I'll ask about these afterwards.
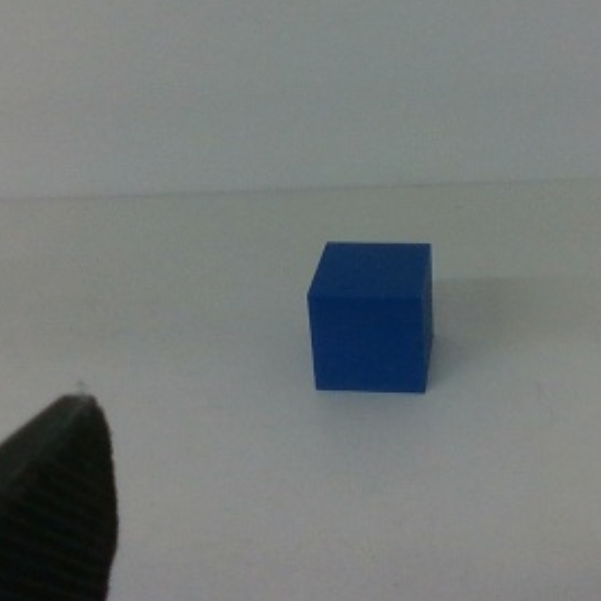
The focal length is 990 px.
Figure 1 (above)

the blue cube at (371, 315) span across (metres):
0.052
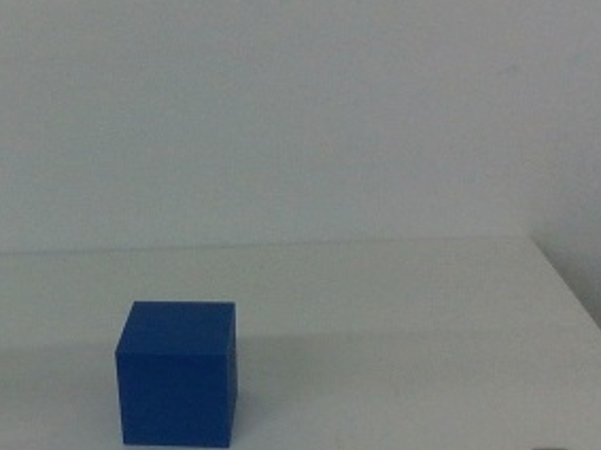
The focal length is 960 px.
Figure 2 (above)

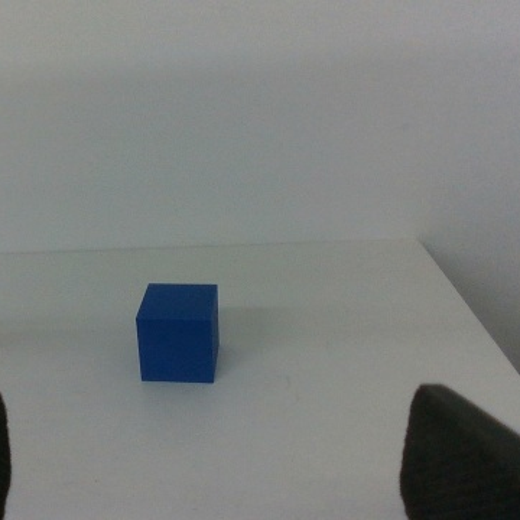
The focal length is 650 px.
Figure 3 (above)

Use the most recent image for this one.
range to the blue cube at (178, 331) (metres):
0.424
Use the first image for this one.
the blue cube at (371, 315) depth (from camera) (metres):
0.426
